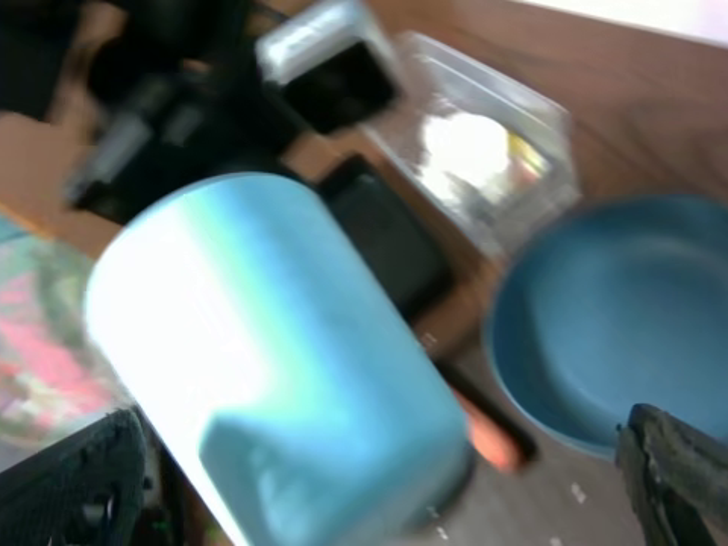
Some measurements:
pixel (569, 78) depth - 56.2 centimetres.
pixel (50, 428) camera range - 112.6 centimetres.
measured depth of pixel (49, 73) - 20.8 centimetres.
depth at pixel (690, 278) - 36.1 centimetres.
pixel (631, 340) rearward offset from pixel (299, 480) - 26.3 centimetres.
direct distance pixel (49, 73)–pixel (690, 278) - 41.7 centimetres.
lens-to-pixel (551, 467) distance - 35.2 centimetres.
